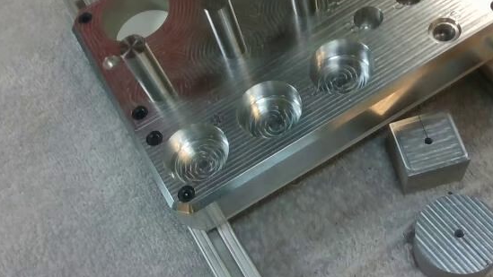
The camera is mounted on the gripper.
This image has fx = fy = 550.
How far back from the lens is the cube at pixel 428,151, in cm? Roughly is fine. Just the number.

34

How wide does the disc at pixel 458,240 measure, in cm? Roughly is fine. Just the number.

5

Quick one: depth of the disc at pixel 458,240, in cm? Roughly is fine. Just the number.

32

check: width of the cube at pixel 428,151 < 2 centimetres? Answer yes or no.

No.

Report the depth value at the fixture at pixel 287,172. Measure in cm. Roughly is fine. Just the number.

34

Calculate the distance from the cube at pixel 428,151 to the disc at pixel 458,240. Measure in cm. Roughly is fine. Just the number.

6

